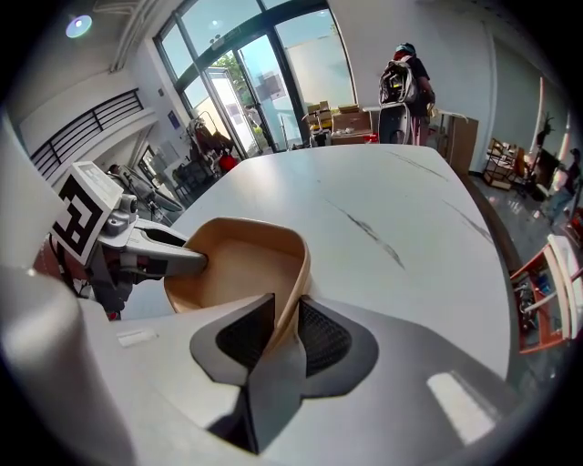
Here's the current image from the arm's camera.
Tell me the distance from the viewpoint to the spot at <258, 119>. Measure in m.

around 2.209 meters

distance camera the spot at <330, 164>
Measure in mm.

around 294 millimeters

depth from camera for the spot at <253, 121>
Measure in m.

around 2.258 meters

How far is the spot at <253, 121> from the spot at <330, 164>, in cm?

around 288.5 centimeters

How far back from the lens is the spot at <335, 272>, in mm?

around 135 millimeters

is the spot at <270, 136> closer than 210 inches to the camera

yes

